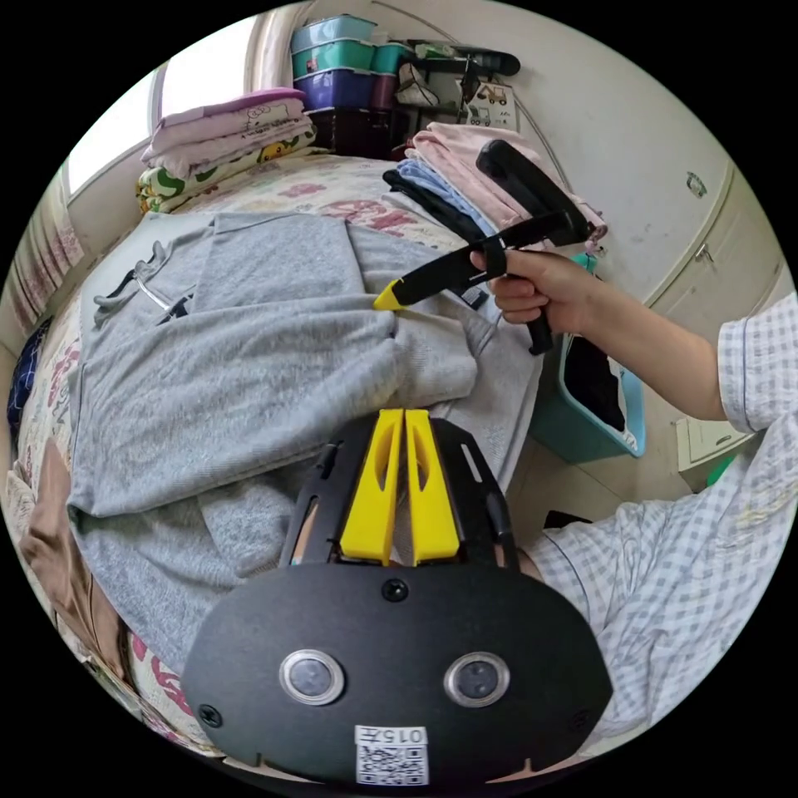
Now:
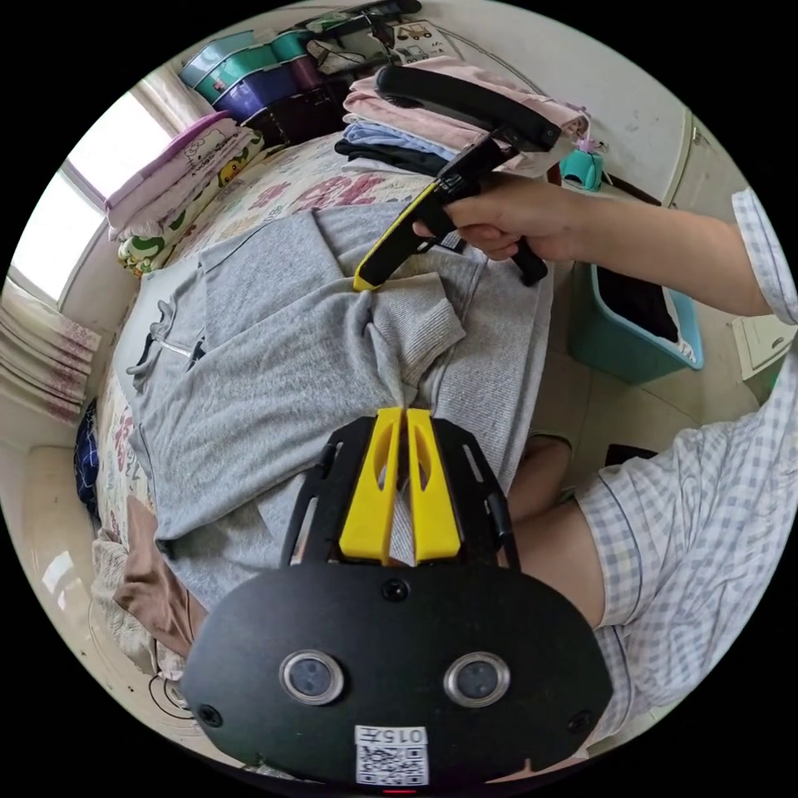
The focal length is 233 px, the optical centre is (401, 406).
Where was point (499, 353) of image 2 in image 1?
[496, 406]
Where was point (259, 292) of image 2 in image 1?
[270, 273]
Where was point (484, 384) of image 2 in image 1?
[480, 430]
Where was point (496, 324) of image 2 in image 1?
[497, 380]
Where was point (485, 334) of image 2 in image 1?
[486, 387]
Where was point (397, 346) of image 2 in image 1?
[415, 372]
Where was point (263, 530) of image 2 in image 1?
[203, 536]
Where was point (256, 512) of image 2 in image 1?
[197, 513]
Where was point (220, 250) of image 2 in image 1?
[239, 219]
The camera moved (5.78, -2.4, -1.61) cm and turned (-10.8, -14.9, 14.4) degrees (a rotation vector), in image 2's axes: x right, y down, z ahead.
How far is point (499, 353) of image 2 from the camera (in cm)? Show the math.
Match in image 1: (496, 406)
Lens distortion: small
Without the rotation = (496, 406) rotated by (10.8, 14.9, -14.4) degrees = (571, 321)
Parallax in x = 571 - 499 = 72 px
Pixels from centre = 571 - 401 = 170 px
Depth = (focal length × move right - pixels from centre × move ahead) / parallax = (233 × 5.78 - 170 × (-1.61)) / 72 = (1346.74 - (-273.7)) / 72 = 1620.44 / 72 = 22.5 cm
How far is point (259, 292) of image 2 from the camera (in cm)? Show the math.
Match in image 1: (270, 273)
Lens distortion: too large to triangulate
Depth by eye ≈ 31.9 cm
